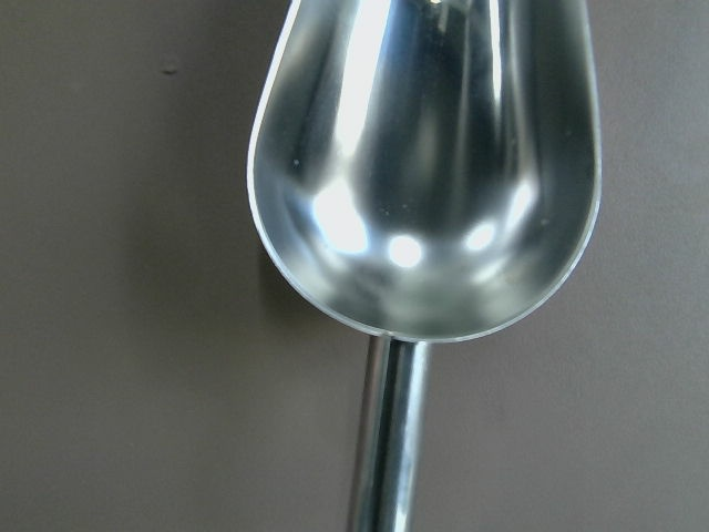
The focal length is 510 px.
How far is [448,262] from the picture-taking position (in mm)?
162

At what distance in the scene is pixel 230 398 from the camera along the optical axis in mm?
207

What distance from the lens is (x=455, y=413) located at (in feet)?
0.670

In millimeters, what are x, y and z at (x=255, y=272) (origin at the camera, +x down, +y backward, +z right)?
(3, -202, -40)

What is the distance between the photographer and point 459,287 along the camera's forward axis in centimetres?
15.9

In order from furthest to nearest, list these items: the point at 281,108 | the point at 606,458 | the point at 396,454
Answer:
the point at 606,458, the point at 396,454, the point at 281,108

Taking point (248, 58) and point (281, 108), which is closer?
point (281, 108)

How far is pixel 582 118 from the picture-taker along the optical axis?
0.173m

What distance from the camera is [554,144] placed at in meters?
0.173

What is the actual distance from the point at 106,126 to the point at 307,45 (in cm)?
9.1

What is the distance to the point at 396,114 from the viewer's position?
17.1cm

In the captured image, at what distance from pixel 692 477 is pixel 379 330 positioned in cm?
15.3

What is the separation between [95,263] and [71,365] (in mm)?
44

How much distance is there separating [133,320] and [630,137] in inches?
8.06

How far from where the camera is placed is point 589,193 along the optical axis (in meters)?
0.169

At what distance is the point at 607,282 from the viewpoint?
0.197 metres

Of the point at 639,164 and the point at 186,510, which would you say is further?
the point at 186,510

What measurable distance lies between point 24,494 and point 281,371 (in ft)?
0.406

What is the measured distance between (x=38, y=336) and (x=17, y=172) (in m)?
0.066

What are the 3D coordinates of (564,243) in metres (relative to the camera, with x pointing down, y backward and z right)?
(-0.007, -0.164, 0.067)

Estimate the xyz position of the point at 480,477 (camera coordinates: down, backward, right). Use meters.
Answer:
(0.086, -0.207, 0.050)

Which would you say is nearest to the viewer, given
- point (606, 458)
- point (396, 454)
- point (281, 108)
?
point (281, 108)
